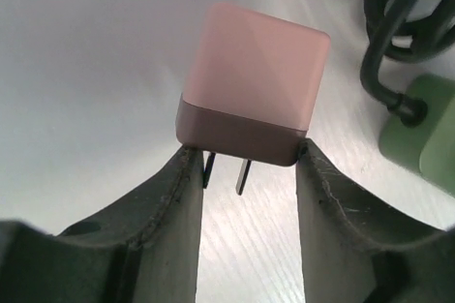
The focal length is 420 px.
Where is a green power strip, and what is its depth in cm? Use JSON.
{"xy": [449, 121], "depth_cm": 17.2}
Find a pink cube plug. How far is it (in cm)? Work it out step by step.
Location: (253, 81)
Edge pixels: (232, 156), (271, 17)
Span in the image = sqrt((271 - 232)^2 + (156 - 17)^2) = 144 px
Real span ≈ 4.4 cm
Distance = focal length * real span / span in the image = 420 * 4.4 / 144 = 12.8 cm
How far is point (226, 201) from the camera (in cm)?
18.2
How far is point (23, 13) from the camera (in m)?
0.146
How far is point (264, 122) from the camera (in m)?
0.128
